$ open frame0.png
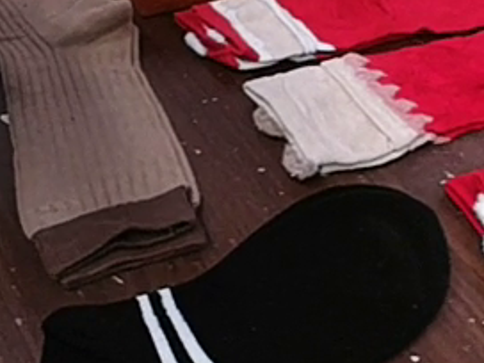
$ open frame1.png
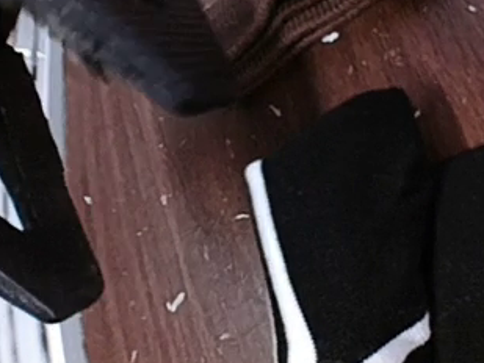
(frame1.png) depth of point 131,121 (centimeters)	18.3
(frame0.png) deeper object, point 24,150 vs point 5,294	point 24,150
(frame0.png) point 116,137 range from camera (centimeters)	30.9
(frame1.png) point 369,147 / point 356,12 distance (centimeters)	4.6
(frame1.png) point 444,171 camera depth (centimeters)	9.6
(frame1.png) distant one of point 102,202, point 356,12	point 102,202
